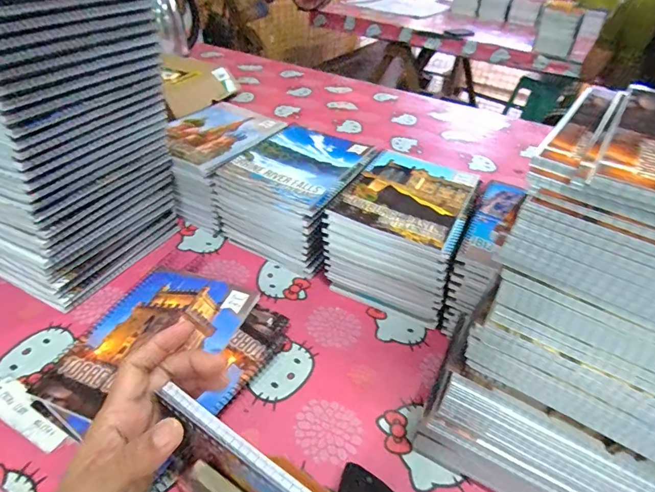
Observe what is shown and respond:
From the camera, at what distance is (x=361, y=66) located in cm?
253.0

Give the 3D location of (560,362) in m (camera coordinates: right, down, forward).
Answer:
(0.149, 0.075, 0.258)

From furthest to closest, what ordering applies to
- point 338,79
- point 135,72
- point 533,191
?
1. point 338,79
2. point 135,72
3. point 533,191

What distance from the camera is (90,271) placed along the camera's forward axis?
507mm

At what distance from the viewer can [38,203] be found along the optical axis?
413 mm

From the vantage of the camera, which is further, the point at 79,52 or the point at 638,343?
the point at 79,52

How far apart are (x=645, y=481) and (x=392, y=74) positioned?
2.423m

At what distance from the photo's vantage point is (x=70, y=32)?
37.6 centimetres

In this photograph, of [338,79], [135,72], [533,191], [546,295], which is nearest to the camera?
[533,191]

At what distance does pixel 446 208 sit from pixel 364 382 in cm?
23.5

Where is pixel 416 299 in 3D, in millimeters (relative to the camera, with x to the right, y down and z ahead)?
(111, 66, 501)

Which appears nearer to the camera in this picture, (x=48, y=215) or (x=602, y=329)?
(x=602, y=329)

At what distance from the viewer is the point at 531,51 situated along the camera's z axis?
5.853 feet

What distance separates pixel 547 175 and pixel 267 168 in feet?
1.311

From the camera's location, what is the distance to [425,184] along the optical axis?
1.806 feet

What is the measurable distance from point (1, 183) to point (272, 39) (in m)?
2.027

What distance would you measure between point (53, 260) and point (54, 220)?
0.164 ft

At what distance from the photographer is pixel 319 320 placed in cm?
50.9

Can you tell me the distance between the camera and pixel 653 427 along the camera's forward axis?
0.252m

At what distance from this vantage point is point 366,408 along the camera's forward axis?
0.425 m

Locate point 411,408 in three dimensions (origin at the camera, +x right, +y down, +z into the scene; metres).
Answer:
(0.088, 0.171, 0.425)

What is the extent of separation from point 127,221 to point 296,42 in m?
2.122

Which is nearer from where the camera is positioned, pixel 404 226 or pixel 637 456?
pixel 637 456
